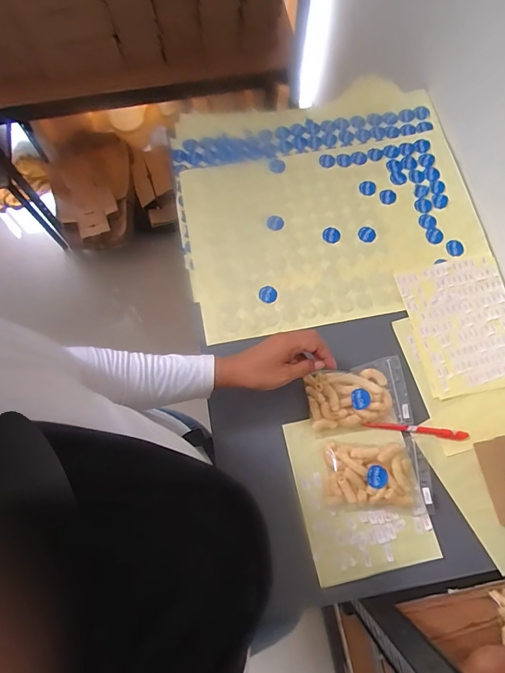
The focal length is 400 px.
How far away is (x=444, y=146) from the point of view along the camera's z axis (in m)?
0.698

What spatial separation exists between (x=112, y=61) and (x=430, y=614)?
1261 millimetres

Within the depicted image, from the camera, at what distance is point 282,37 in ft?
3.373

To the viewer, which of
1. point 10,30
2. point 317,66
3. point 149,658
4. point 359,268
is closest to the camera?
point 149,658

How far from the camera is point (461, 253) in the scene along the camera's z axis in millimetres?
642

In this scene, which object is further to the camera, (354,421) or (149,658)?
(354,421)

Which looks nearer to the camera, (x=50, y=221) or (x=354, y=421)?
(x=354, y=421)

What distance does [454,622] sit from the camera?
51.3 cm

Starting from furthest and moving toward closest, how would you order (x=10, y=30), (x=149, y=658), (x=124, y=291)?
(x=124, y=291), (x=10, y=30), (x=149, y=658)

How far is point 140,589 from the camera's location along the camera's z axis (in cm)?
24.0

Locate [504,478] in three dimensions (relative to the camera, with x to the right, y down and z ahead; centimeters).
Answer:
(31.4, 17.7, 49.9)

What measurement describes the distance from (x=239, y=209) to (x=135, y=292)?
1.151m

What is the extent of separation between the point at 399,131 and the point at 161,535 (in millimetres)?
741

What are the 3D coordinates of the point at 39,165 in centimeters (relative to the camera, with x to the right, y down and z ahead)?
(-75.2, -60.5, 141.2)

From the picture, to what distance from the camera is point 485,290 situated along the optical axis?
62.9 centimetres

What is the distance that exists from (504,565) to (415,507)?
5.03 inches

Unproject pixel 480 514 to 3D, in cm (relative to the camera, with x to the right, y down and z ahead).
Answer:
(30.1, 23.5, 52.8)

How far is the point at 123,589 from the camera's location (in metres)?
0.234

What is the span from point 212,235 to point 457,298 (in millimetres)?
401

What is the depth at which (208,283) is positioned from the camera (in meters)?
0.635

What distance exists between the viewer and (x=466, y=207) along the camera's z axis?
0.668 metres

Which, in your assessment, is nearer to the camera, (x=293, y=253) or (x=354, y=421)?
(x=354, y=421)

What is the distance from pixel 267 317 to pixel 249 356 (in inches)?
5.47
